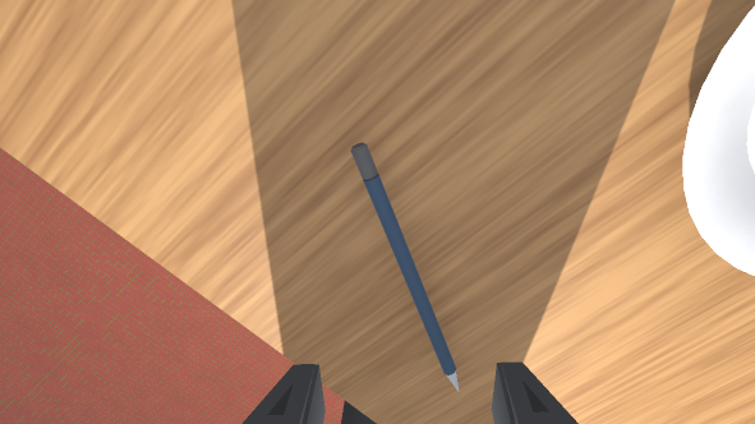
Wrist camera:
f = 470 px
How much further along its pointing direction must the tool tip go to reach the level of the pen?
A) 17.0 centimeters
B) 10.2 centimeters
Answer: B)
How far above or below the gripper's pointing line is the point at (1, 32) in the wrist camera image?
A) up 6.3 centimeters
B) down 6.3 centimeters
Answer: A)
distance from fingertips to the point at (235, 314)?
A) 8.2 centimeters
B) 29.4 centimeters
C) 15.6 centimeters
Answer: C)
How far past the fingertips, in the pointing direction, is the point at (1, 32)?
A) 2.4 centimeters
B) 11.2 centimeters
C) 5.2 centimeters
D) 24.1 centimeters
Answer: B)
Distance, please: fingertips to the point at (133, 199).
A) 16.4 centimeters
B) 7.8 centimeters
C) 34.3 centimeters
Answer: A)
